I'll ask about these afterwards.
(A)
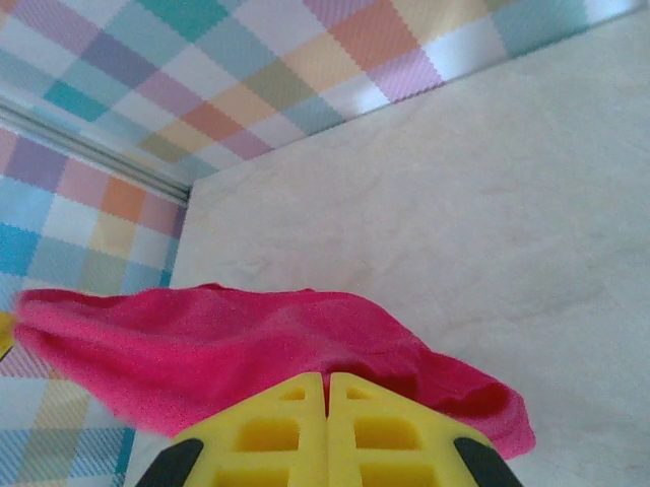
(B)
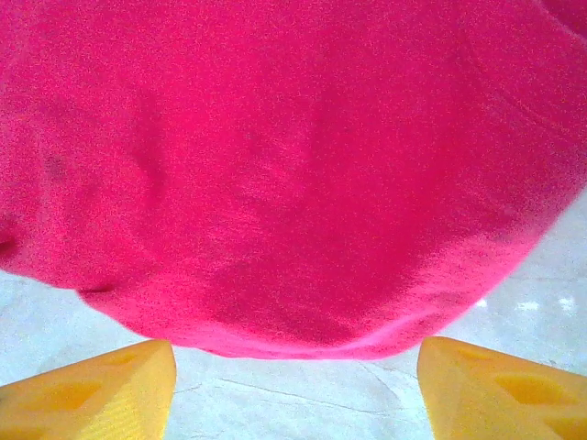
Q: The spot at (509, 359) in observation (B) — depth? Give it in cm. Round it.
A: I'd say 8 cm.
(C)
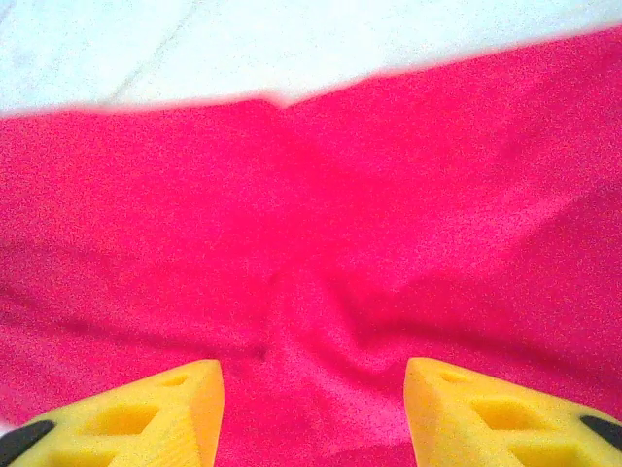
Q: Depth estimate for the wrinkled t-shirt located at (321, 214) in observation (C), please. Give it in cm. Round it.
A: Estimated at 21 cm.
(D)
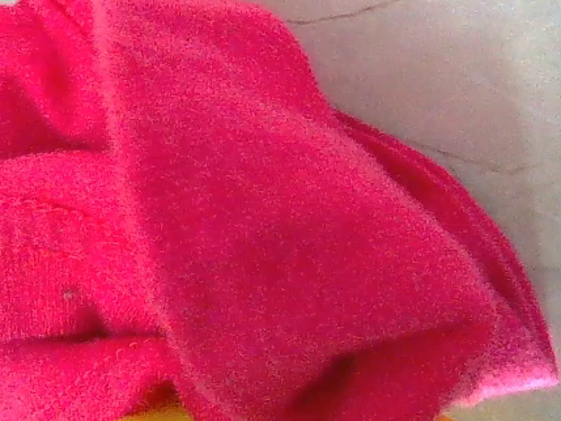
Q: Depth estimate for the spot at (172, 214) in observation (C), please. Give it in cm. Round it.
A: I'd say 24 cm.
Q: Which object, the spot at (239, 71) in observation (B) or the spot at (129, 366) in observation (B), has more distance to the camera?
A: The spot at (239, 71) in observation (B) is farther.
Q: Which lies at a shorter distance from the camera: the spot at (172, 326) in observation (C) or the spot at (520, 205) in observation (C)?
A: The nearer one is the spot at (520, 205) in observation (C).
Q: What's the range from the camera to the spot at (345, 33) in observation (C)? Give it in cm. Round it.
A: Somewhere near 21 cm.
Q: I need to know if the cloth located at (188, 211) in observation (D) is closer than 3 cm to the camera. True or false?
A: False
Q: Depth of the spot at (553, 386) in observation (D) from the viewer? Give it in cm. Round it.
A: Estimated at 7 cm.
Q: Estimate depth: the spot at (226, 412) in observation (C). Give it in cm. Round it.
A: About 23 cm from the camera.
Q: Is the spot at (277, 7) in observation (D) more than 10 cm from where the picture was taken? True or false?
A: False
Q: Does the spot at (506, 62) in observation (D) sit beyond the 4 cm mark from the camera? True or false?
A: True
